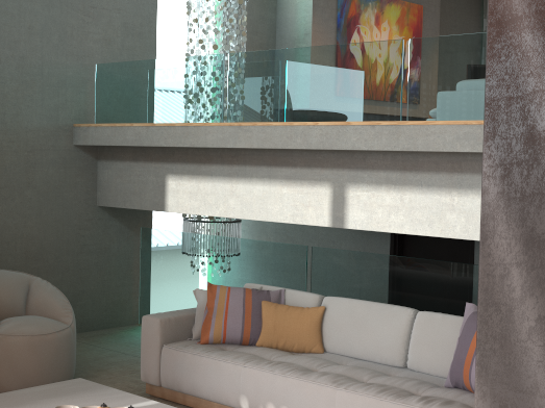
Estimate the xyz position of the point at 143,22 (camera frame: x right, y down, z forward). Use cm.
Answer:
(-127, -179, 898)

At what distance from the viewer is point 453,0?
44.0 feet

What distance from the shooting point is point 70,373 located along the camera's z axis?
665cm

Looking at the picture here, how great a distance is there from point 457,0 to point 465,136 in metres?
8.23

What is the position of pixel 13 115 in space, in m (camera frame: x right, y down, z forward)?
(-2.27, -0.78, 7.90)

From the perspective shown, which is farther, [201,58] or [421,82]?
[201,58]

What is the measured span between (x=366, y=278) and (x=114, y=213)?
2776 millimetres

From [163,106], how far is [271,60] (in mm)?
1268

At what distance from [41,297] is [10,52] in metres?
2.30

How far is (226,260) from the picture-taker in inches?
326

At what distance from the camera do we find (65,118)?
8327 millimetres

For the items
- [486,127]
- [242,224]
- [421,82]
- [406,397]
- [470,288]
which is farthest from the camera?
[242,224]

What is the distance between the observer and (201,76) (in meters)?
7.60

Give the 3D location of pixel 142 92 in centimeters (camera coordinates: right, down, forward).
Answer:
(-116, -99, 808)

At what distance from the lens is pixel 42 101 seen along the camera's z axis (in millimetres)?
8128

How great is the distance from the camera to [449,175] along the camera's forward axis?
20.4 feet

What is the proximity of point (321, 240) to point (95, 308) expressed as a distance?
7.48 feet

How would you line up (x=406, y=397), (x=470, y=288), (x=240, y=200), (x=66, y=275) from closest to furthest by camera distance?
(x=406, y=397) < (x=470, y=288) < (x=240, y=200) < (x=66, y=275)

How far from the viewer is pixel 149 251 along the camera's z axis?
895 cm

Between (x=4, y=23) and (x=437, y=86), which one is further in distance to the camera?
(x=4, y=23)

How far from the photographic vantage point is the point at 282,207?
7176mm

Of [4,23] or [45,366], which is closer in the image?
[45,366]

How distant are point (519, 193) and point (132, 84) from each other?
7204 millimetres
